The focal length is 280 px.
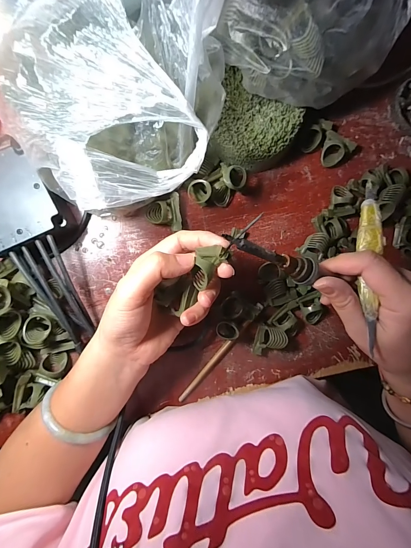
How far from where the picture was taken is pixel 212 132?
0.898 feet

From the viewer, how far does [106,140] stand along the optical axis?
255 mm

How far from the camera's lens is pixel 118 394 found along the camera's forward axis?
0.813 ft

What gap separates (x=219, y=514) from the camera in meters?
0.18

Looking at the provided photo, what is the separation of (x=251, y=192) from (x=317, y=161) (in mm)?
88

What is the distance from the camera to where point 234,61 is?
25.5cm

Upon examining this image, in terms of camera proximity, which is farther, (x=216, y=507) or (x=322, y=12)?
(x=322, y=12)

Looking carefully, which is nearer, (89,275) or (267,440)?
(267,440)

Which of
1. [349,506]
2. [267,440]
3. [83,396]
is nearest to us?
[349,506]

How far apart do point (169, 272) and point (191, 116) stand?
0.11 meters

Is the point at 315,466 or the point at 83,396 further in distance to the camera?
the point at 83,396

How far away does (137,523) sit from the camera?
179 millimetres

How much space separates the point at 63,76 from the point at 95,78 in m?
0.02

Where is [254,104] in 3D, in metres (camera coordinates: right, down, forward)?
(0.048, -0.165, 0.270)

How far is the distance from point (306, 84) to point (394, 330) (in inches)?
8.97

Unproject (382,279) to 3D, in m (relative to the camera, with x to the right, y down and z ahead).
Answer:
(0.134, 0.004, 0.210)

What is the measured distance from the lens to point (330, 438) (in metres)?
0.20

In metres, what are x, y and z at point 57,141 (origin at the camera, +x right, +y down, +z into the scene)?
(-0.101, -0.090, 0.190)

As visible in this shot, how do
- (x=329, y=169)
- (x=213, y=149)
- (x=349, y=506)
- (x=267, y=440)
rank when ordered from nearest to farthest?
(x=349, y=506) → (x=267, y=440) → (x=213, y=149) → (x=329, y=169)

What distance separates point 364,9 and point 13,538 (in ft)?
1.71

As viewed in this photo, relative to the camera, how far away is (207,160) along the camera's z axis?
0.29 meters

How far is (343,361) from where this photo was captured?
13.41 inches

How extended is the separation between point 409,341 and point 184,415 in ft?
0.63
